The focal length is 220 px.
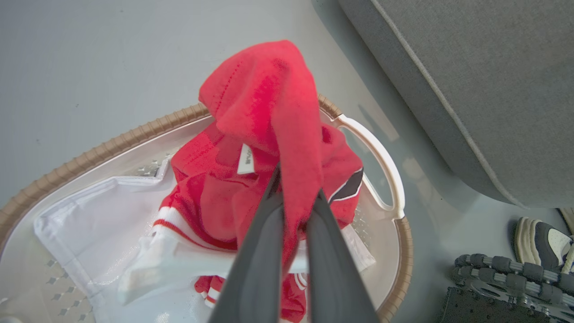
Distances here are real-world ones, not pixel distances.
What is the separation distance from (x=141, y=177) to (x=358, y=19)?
1.351 feet

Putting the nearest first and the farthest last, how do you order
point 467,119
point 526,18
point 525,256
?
point 526,18
point 467,119
point 525,256

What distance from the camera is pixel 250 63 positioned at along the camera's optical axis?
97 mm

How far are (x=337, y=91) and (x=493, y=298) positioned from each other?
0.403m

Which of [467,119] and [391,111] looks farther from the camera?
[391,111]

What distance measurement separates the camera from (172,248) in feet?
0.425

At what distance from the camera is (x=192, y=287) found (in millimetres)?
218

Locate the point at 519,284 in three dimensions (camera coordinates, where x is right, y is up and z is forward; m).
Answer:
(0.299, -0.171, 0.262)

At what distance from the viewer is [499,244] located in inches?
17.83

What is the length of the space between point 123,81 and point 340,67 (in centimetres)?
36.4

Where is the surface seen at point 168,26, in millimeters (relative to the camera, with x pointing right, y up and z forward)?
(-188, 200, 336)

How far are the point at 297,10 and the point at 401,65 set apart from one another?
22.6 centimetres

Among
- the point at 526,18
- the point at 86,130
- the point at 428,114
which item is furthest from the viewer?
the point at 428,114

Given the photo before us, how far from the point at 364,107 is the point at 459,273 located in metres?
0.328

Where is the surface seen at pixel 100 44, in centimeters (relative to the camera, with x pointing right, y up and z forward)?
(-26.8, 15.5, 29.8)

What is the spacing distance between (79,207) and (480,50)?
43.7 centimetres

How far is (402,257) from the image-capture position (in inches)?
8.10

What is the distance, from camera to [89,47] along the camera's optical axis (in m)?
0.293

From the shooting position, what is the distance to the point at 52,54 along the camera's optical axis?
0.275m

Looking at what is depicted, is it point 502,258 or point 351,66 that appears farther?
point 351,66

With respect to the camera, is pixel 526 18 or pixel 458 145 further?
pixel 458 145

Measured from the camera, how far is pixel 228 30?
36.8 centimetres

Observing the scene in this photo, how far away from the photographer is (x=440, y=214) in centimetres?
42.3
